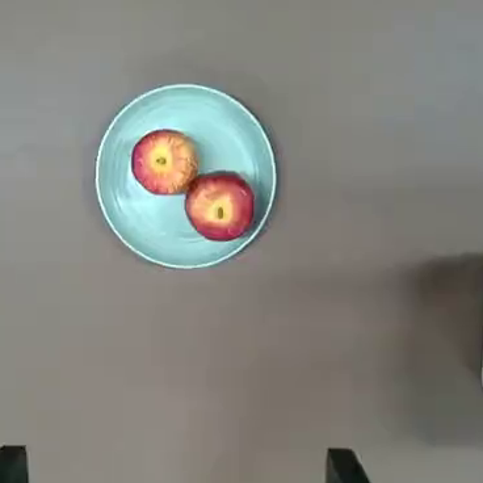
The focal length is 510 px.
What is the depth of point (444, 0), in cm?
53.3
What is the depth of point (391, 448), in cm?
66.5
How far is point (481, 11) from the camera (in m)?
0.535
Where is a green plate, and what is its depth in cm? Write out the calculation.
Pixel: (150, 223)
Endpoints: (186, 84), (186, 268)
Size in pixels = 268 - 84 = 184 px
True size ≈ 20.0 cm
Depth = focal length · true size / size in pixels = 510 · 20.0 / 184 = 55.4 cm
